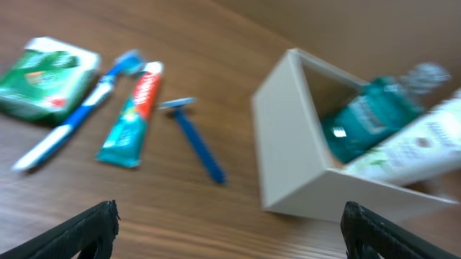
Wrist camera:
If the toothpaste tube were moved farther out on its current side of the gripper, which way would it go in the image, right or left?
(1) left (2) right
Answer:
1
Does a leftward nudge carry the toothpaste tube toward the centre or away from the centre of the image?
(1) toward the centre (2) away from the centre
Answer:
2
